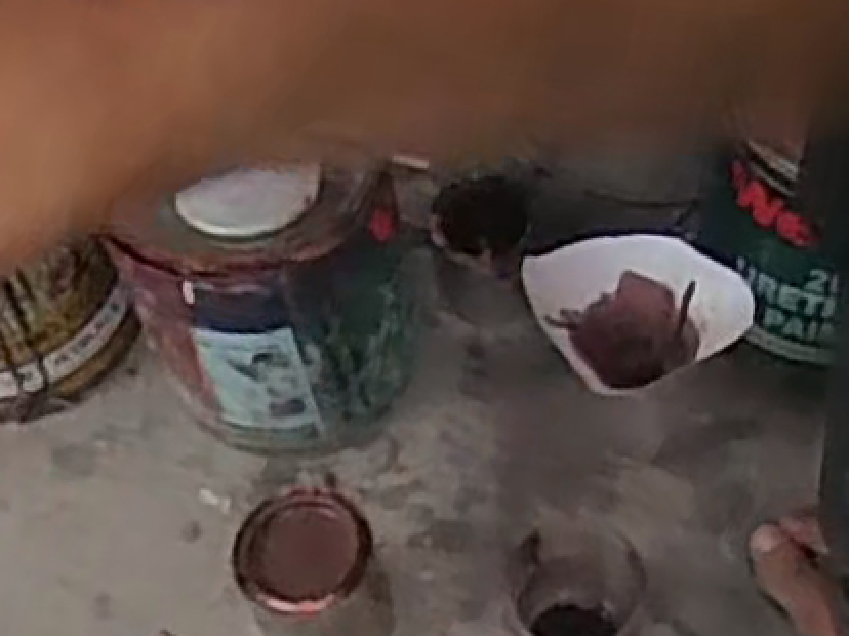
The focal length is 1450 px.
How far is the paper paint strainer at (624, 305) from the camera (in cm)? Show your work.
Endpoints: (527, 305), (754, 305)
Physical size ~ 13.4 cm
Size in the image = 754 - 527 = 227 px
Depth = focal length * physical size / size in the image = 1450 * 13.4 / 227 = 85.6 cm
